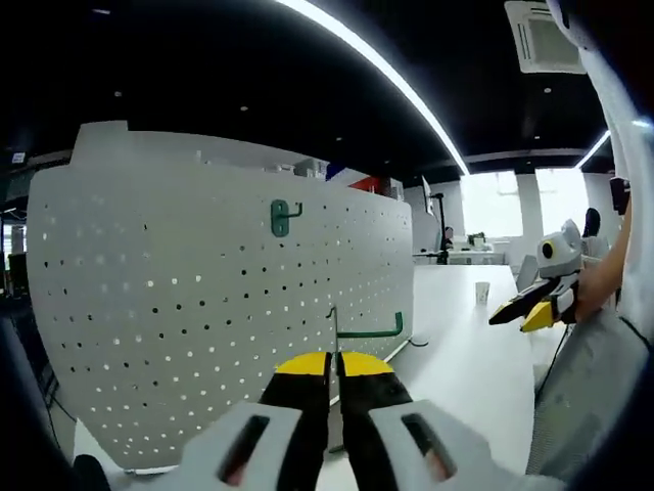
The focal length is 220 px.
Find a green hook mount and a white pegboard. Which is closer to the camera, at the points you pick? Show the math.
Green hook mount: pixel (280, 217), depth ≈ 25.3 cm
White pegboard: pixel (171, 301), depth ≈ 16.0 cm
Comparison: 16.0 < 25.3
Closer: white pegboard
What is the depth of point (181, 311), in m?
0.167
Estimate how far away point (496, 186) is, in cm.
427.6
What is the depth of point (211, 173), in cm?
18.9
